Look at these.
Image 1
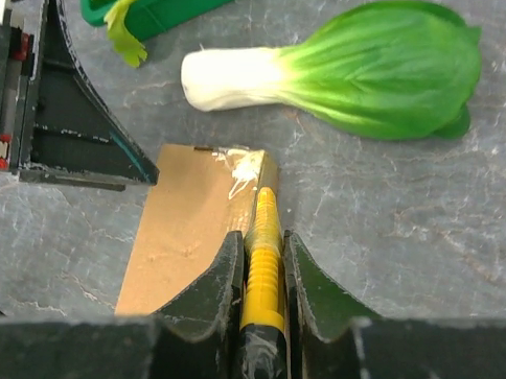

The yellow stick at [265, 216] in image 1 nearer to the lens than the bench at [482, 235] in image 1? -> Yes.
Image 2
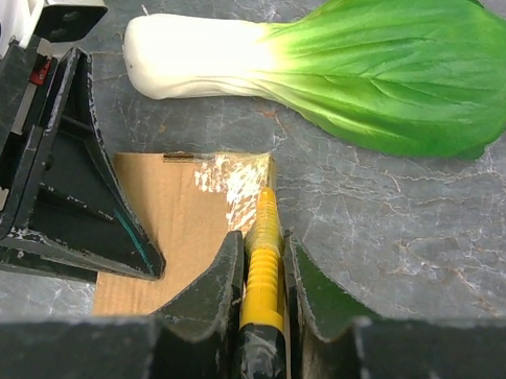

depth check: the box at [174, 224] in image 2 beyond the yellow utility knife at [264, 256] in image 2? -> Yes.
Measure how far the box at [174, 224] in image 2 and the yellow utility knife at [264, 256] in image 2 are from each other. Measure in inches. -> Approximately 4.6in.
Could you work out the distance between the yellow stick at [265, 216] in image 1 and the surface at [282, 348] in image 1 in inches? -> Approximately 2.7in.
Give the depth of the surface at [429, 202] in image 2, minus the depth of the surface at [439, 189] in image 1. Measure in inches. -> -1.8in.
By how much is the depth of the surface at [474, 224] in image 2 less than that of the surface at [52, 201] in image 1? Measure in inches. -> 6.9in.
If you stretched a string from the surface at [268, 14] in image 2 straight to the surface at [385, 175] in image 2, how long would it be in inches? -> Approximately 5.9in.
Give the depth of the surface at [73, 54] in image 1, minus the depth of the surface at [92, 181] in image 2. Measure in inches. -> 1.3in.
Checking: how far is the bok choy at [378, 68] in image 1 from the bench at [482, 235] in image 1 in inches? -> Approximately 5.6in.
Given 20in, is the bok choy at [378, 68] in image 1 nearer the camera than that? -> Yes.
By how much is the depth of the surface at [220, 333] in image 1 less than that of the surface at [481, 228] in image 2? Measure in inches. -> 7.4in.
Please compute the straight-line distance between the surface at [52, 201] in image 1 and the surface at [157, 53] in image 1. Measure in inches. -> Approximately 7.5in.
